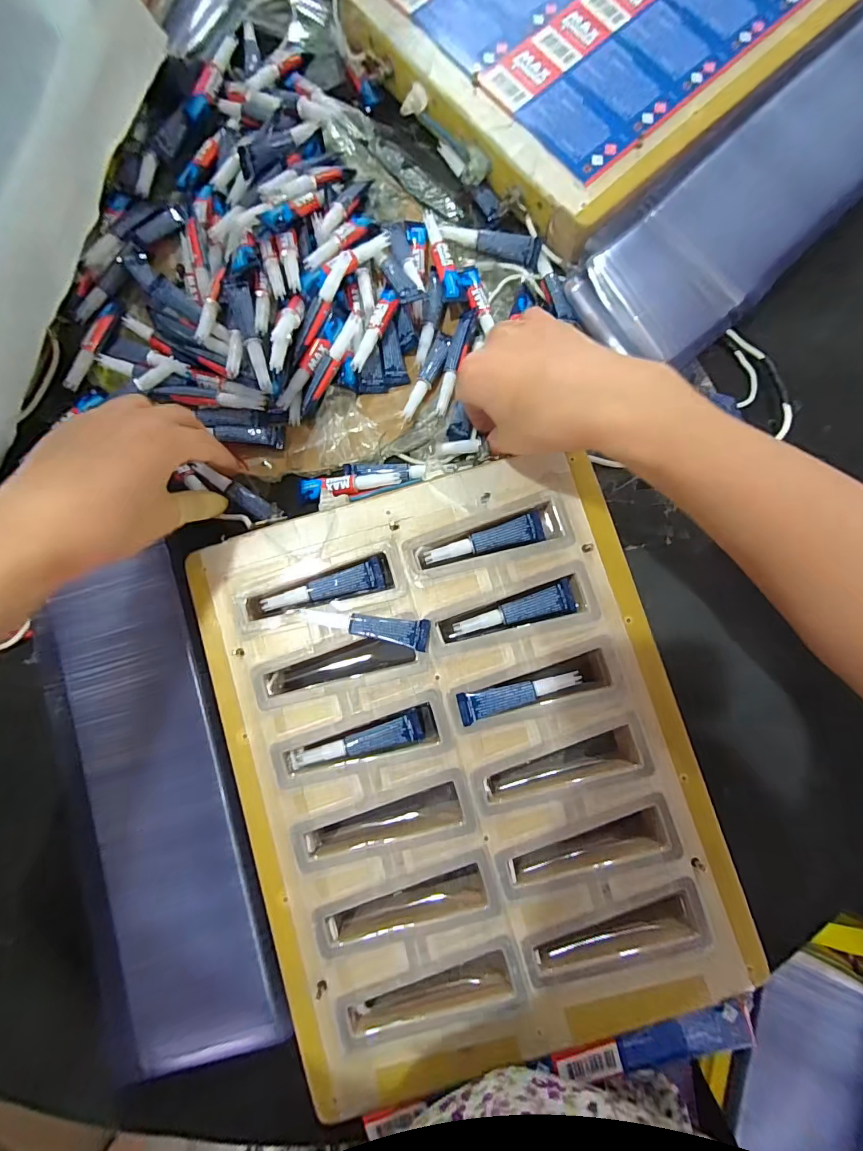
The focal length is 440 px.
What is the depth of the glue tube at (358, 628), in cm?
27.6
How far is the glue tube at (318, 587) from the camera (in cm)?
28.8
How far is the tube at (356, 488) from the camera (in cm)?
31.7
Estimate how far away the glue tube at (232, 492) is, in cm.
32.1
